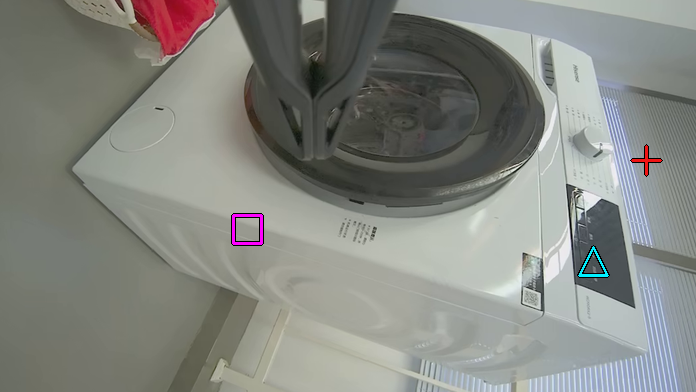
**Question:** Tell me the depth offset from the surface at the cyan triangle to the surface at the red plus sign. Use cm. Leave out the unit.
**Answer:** 108.3

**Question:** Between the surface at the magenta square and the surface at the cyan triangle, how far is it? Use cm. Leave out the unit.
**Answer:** 43.8

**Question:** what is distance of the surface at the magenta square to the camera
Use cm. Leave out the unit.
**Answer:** 41.7

